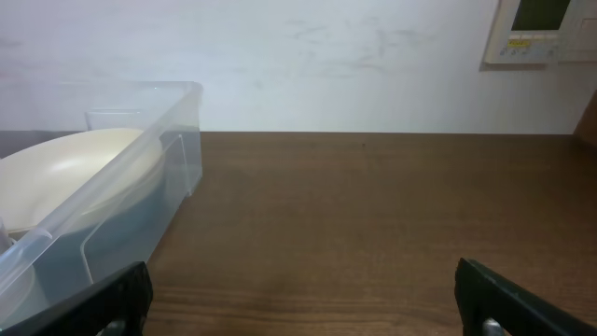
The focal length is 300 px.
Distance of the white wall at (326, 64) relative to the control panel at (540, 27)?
approx. 14.6 inches

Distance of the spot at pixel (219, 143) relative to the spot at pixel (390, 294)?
approx. 16.2 inches

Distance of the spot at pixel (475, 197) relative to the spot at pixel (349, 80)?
approx. 11.8 inches

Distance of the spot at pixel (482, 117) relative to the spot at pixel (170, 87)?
approx. 23.0 inches

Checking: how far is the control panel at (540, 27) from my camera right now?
approx. 20.3 inches

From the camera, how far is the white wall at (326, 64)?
approx. 22.3 inches

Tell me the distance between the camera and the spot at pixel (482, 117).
approx. 23.9 inches

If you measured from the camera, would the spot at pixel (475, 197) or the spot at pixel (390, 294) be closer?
the spot at pixel (390, 294)

